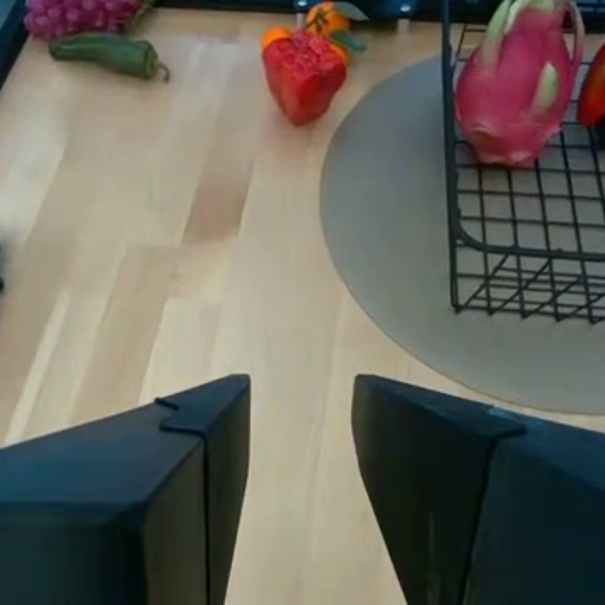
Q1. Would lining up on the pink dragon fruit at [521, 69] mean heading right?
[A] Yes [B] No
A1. A

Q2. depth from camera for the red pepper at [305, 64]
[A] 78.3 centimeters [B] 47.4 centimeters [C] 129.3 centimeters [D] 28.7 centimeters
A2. B

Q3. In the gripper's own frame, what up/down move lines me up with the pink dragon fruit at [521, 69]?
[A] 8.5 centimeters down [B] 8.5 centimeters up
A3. B

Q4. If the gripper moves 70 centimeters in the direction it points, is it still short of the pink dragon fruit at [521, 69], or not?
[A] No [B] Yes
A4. A

